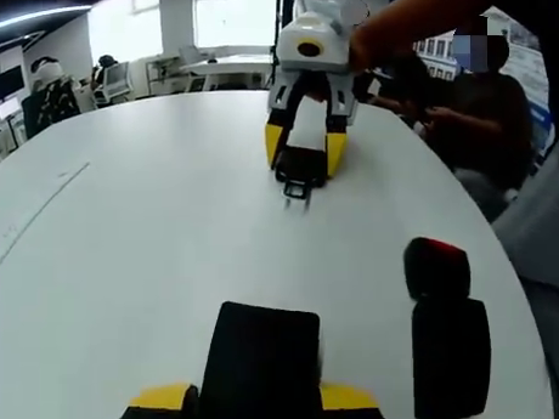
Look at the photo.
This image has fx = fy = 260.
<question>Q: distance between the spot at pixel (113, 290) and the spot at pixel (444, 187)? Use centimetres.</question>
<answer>39.1 cm</answer>
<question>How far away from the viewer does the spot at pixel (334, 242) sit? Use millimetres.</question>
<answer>198 mm</answer>
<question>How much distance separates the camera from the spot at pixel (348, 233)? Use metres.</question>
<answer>0.207 m</answer>
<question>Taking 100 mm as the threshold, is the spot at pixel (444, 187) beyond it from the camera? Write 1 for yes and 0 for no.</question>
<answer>1</answer>
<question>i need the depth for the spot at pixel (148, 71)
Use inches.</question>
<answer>146.4 in</answer>
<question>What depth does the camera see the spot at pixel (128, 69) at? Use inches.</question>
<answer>107.8 in</answer>
